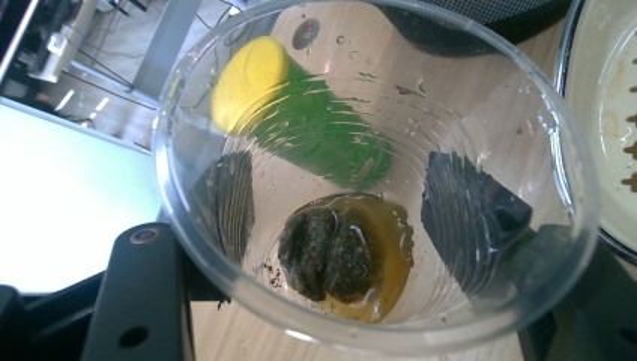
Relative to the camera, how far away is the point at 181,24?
1.728 m

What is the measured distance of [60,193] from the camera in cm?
129.3

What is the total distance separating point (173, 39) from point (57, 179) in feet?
2.936

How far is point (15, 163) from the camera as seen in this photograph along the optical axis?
3.982 feet

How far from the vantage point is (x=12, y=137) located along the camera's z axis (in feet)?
3.970

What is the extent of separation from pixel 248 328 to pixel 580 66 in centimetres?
36.0

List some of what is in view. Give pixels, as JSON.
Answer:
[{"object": "clear plastic cup", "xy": [376, 173]}, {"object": "wet tea bag", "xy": [328, 253]}]

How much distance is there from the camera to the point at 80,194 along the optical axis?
1.330 m

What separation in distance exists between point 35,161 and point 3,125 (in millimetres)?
155

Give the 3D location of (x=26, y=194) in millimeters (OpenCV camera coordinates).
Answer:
(-1114, 53, 1233)

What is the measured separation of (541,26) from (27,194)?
5.335ft

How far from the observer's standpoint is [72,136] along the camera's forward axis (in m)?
1.320

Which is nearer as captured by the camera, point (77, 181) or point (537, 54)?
point (537, 54)

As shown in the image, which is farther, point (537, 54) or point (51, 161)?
point (51, 161)

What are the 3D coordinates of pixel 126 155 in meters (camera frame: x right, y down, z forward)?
(-0.849, -0.111, 1.437)

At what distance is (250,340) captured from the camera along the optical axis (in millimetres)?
352

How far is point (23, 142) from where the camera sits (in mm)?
1227

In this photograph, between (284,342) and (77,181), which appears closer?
(284,342)
